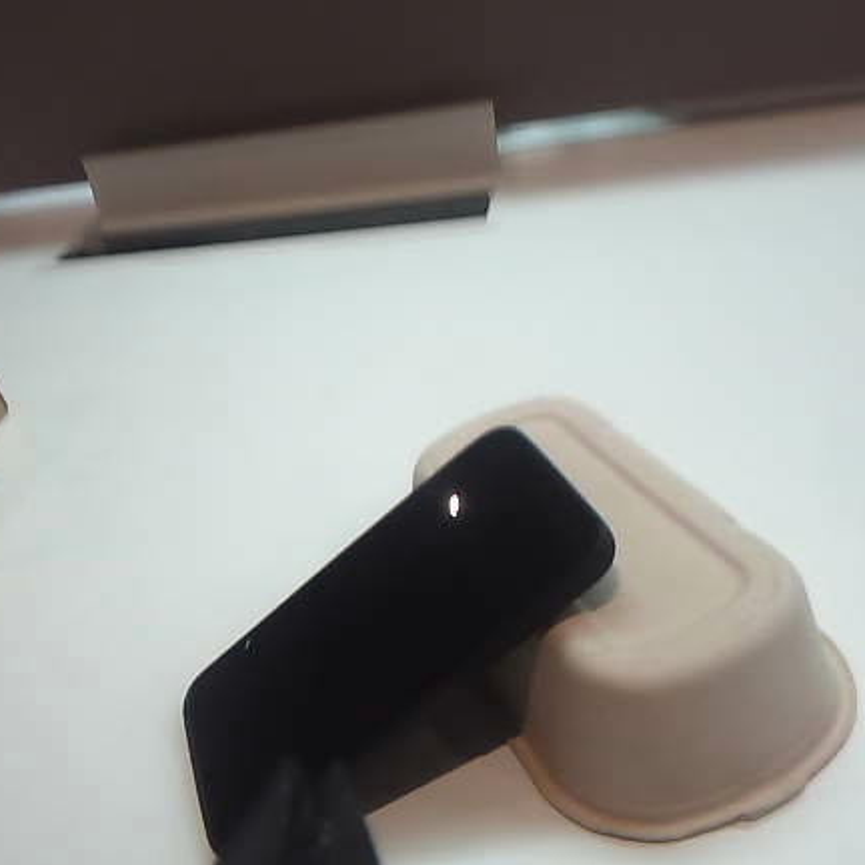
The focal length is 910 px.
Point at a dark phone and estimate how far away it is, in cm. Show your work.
Pixel: (489, 549)
Opposite edges: (197, 789), (569, 485)
Size in the image = √((569 - 197)² + (789 - 485)²) = 480 px
True size ≈ 16.2 cm
Depth = focal length · true size / size in the image = 910 · 16.2 / 480 = 30.7 cm
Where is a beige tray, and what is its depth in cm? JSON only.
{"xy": [683, 703], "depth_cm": 26.1}
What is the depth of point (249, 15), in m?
0.73
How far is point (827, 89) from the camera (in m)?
0.70
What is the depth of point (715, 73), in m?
0.70
